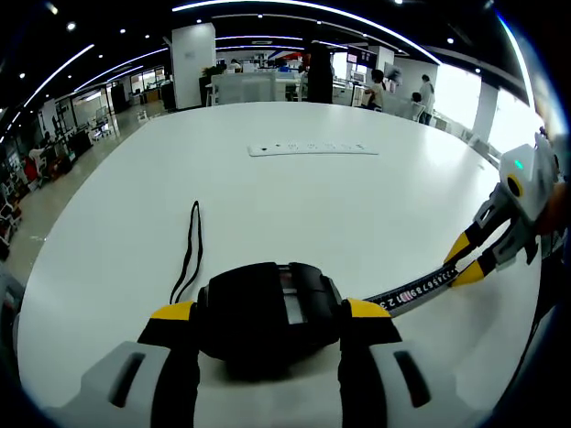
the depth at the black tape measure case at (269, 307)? Depth: 2.9 in.
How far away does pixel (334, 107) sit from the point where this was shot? Roughly 32.0 in from the viewpoint.
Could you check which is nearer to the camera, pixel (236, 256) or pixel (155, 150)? I'd say pixel (236, 256).
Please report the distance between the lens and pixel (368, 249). Around 7.9 in.
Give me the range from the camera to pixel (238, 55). I'd estimate 163.2 in.
